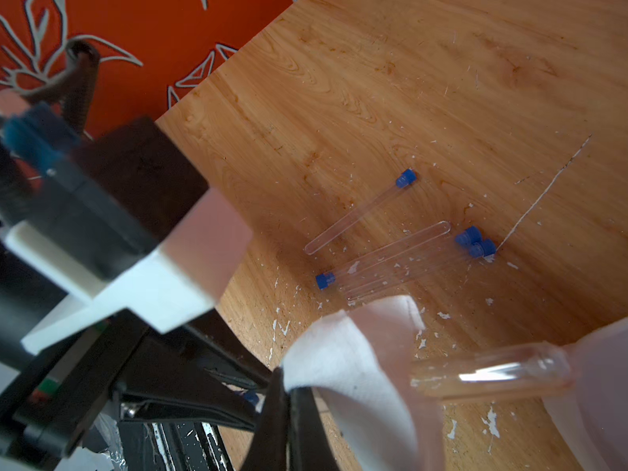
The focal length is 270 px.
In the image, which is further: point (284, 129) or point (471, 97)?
point (284, 129)

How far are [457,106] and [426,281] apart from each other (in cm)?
23.0

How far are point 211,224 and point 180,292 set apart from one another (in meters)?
0.021

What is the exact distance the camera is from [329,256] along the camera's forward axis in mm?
340

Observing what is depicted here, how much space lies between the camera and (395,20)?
0.458 m

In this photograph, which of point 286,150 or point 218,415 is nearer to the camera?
point 218,415

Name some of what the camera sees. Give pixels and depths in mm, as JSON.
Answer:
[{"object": "table", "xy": [370, 80], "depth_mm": 425}]

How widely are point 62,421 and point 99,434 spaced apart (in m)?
0.329

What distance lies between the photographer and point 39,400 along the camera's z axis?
100mm

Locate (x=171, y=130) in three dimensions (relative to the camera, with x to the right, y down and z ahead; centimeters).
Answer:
(-28.5, -19.4, 50.0)

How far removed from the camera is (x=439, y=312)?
0.294 m

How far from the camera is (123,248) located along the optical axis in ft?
0.224

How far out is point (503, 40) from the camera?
39.3 cm

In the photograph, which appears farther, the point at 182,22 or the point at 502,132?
the point at 182,22

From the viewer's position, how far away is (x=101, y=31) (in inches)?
16.72

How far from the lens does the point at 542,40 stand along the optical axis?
380mm

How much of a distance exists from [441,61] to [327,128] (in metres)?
0.187

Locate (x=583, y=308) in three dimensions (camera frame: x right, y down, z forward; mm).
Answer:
(245, 62, 271)
